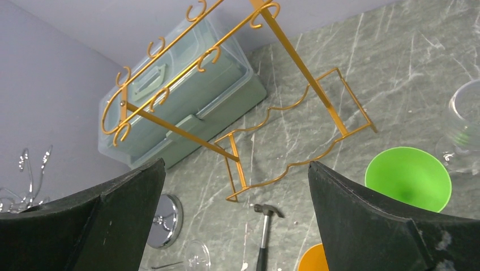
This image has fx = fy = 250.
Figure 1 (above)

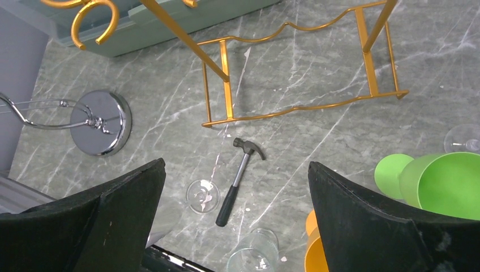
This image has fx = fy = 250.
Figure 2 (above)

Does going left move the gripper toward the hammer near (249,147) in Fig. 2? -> No.
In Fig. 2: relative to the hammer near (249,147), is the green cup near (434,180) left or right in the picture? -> right
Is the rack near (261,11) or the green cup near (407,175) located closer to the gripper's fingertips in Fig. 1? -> rack
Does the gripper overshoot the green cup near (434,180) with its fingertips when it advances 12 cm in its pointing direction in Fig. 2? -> Yes.
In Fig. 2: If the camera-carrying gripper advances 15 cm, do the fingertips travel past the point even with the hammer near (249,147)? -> No.
